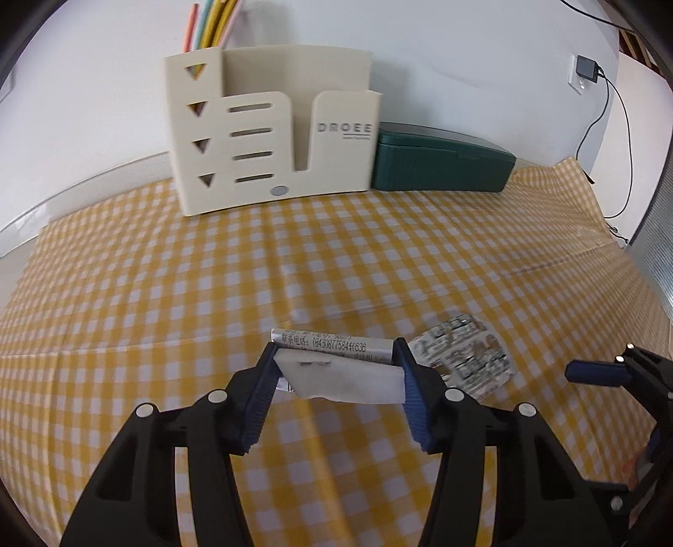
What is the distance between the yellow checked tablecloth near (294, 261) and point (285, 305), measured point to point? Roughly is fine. 0.04 metres
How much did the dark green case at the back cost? Can't tell from the photo
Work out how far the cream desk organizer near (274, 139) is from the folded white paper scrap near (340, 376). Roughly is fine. 0.20 metres
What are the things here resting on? A yellow and white checkered tablecloth
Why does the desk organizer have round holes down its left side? The cutouts down its left side are triangles, not round holes.
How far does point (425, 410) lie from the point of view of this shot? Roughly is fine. 0.07 metres
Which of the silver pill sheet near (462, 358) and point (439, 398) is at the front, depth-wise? point (439, 398)
